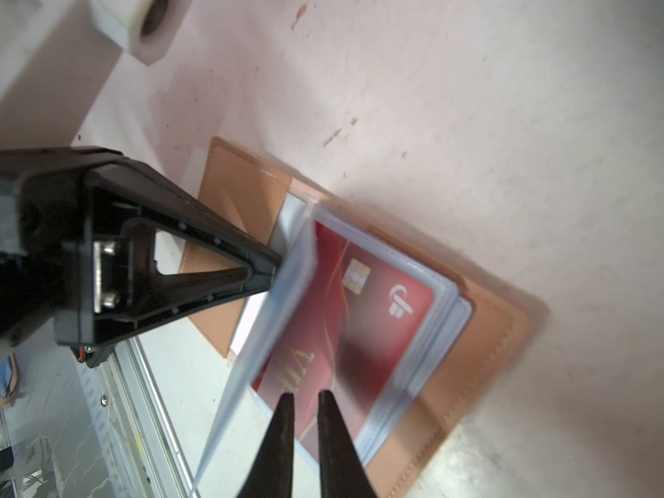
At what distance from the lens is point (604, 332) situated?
8.6cm

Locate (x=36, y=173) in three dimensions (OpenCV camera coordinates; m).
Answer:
(-0.082, -0.020, 0.070)

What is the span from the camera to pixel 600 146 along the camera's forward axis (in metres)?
0.082

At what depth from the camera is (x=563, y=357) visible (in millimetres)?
90

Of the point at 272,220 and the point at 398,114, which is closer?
the point at 398,114

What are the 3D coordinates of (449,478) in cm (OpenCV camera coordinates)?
(4.3, 8.0, 10.8)

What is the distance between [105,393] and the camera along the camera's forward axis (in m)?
0.240

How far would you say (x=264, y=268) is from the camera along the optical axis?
5.01 inches

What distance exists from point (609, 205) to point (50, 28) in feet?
0.541

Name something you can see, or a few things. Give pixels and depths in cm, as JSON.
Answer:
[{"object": "red card", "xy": [354, 310], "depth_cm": 11.5}]

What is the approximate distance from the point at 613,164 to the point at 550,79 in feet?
0.091

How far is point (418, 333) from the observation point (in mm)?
104

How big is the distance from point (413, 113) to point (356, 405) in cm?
11.0

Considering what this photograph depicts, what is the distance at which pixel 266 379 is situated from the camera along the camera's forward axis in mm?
142

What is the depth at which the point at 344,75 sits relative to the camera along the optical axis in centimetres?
11.4

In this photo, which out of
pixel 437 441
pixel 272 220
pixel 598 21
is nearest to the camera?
pixel 598 21

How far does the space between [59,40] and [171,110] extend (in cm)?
9.8

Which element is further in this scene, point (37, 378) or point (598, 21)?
point (37, 378)
